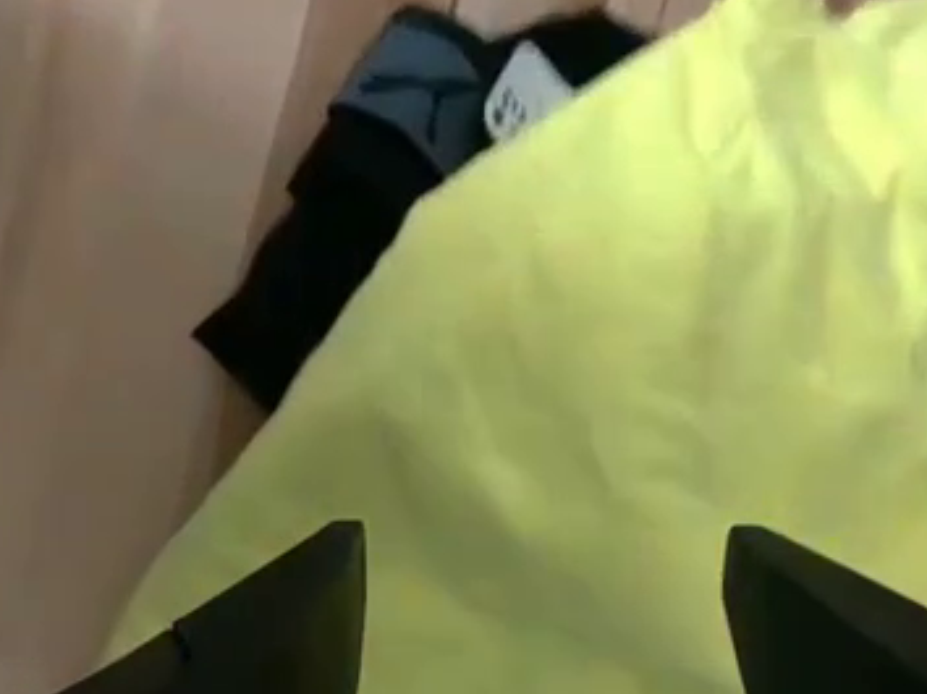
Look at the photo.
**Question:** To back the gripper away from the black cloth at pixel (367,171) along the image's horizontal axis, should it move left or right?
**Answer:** Right

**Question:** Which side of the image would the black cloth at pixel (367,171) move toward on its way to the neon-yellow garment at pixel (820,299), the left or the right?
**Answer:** Right

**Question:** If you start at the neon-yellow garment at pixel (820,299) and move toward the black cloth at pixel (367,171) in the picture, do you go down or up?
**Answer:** Up

